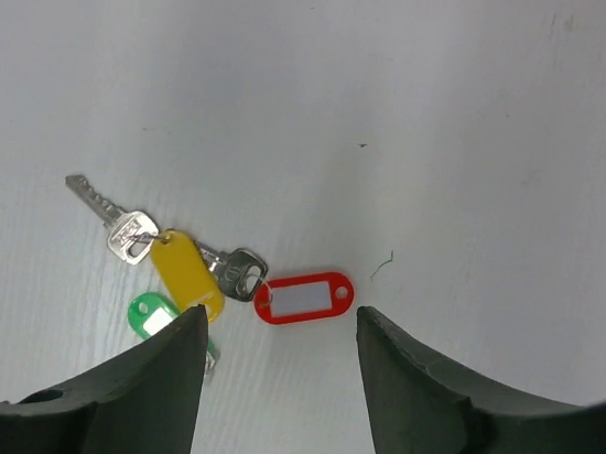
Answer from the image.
Operator: How much jaw opening does the red tag at (303, 298) require (centimetres)? Digits only.
Robot: 2.2
Operator: Sanity check: how long is the red tag at (303, 298) really (centimetres)? Digits only.
Robot: 4.9
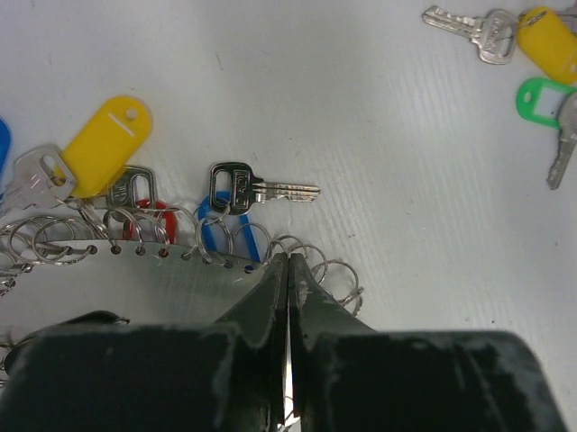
Operator: How much jaw opening does the yellow-tagged key at (96, 155) require (centimetres)? Digits only.
Robot: 2.2
Operator: Sanity check: how long is the yellow-tagged key at (96, 155) really (centimetres)? Digits only.
Robot: 4.3
